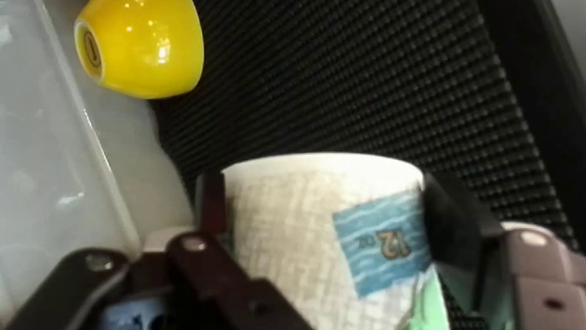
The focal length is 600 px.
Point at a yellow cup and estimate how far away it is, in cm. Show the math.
Location: (137, 28)
Edge pixels: (89, 1), (201, 36)
Size in the image = √((201 − 89)² + (36 − 1)²) = 117 px
True size ≈ 7.7 cm
Depth = focal length × true size ÷ size in the image = 600 × 7.7 ÷ 117 = 39.5 cm
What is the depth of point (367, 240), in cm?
14.5
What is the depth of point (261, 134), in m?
0.371
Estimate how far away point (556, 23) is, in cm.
20.6
